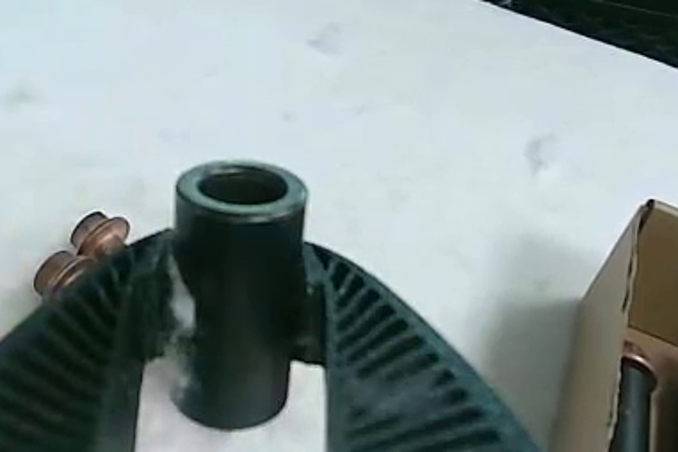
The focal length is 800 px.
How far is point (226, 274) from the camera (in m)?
0.123
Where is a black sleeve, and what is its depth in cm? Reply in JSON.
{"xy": [241, 235], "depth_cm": 12.0}
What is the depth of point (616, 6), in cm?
64.7
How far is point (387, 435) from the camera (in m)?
0.089
